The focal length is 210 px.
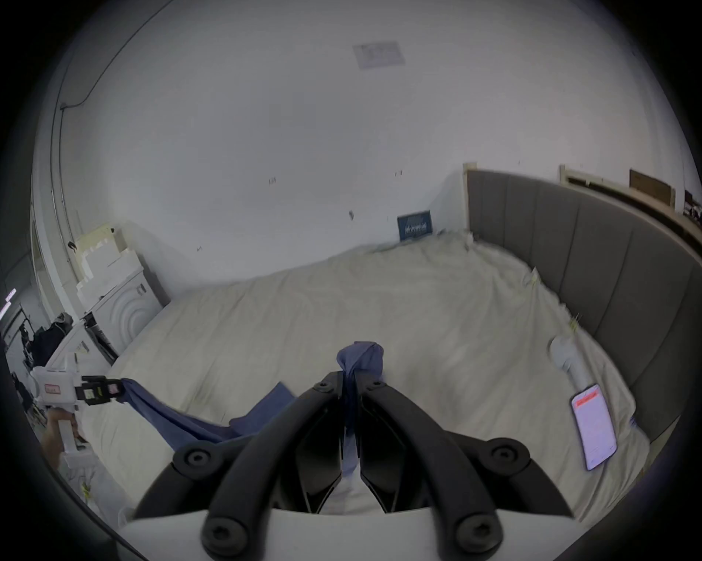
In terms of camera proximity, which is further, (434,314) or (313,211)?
(313,211)

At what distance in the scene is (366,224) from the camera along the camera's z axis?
104.6 cm

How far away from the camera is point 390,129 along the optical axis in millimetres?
808

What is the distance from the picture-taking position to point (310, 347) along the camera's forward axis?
53.4cm

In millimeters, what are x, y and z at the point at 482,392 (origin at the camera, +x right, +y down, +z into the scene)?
(244, 209, 304)

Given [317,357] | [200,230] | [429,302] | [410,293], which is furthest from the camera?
[200,230]

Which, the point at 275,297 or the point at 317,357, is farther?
the point at 275,297

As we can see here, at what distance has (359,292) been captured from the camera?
2.315ft

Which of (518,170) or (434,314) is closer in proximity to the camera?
(434,314)

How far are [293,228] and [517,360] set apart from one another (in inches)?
42.35

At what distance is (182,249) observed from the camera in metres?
1.125

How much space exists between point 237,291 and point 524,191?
1.299 m

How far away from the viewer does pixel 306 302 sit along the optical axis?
74.2 cm

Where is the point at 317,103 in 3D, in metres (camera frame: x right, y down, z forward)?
(-0.159, -0.833, 0.745)

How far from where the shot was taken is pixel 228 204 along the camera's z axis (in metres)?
0.991

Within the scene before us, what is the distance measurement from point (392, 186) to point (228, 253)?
39.76 inches

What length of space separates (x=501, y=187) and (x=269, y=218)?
106.9cm

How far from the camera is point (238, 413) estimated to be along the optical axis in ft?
1.271

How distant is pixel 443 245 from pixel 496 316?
0.480 metres

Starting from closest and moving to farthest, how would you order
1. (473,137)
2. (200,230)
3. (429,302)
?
(429,302)
(473,137)
(200,230)

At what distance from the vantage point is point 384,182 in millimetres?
939

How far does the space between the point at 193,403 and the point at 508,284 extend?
965 millimetres

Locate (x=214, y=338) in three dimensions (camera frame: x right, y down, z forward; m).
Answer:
(-0.514, 0.219, 0.666)
